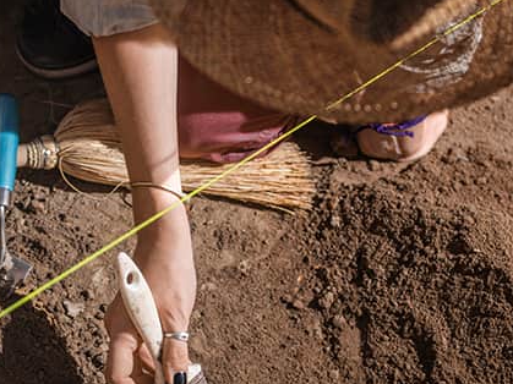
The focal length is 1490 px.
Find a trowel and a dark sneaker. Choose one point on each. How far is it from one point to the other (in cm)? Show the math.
Trowel: at (5, 185), depth: about 134.4 cm
Dark sneaker: at (53, 40), depth: about 146.9 cm
Gap in the image plane: about 15.1 cm
Depth gap = 146.9 - 134.4 = 12.5 cm
Straight-line distance = sqrt(gap in the image plane^2 + depth gap^2) = sqrt(15.1^2 + 12.5^2) = 19.6 cm
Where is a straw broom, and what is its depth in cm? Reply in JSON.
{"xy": [105, 162], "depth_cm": 141.4}
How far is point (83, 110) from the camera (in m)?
1.439
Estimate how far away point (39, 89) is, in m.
1.494
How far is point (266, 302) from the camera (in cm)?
136.0
